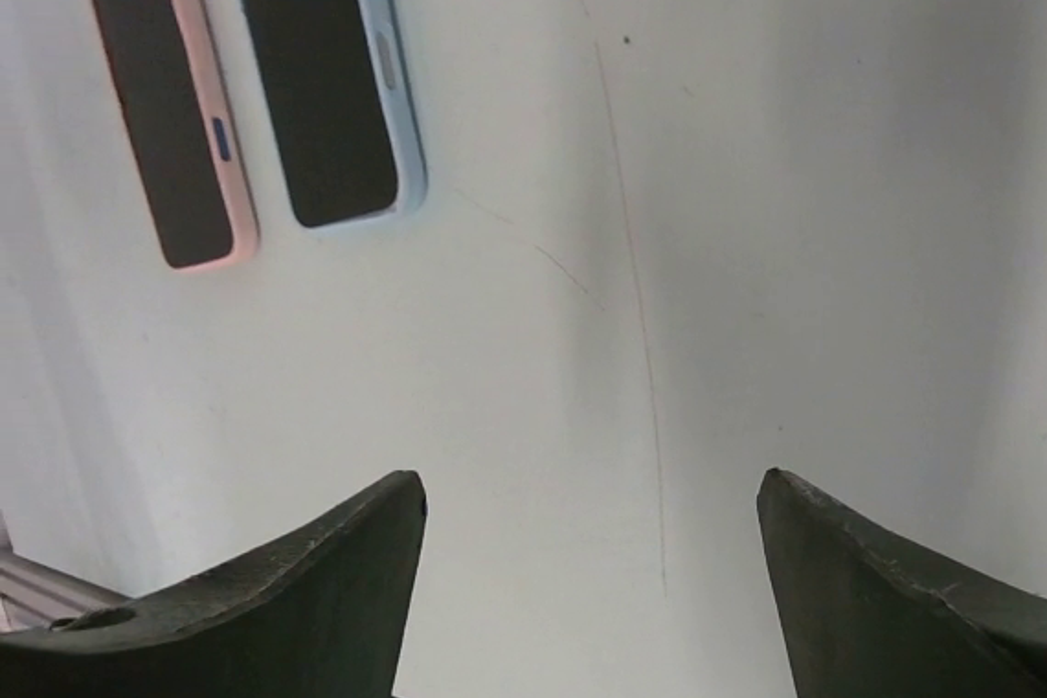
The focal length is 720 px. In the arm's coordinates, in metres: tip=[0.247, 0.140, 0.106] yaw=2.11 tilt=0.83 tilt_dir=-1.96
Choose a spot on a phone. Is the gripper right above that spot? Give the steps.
Phone: at (320, 13)
Where the gripper would land: (756, 382)
Offset right in the image ~ -0.171 m
Offset up in the image ~ 0.125 m
Image right, in the arm's axes = (cos(yaw), sin(yaw)) = (cos(2.11), sin(2.11)) = (-0.513, 0.858)
Image up, in the arm's axes = (-sin(yaw), cos(yaw)) = (-0.858, -0.513)
Move = offset right * image right + offset up * image up = -0.171 * (-0.513, 0.858) + 0.125 * (-0.858, -0.513) = (-0.020, -0.211) m
Goal = tip + move = (0.247, 0.140) + (-0.020, -0.211) = (0.227, -0.071) m
Length of the move = sqrt((-0.020)**2 + (-0.211)**2) = 0.212 m
Lined up (within 0.02 m)? 0.212 >= 0.02, so no
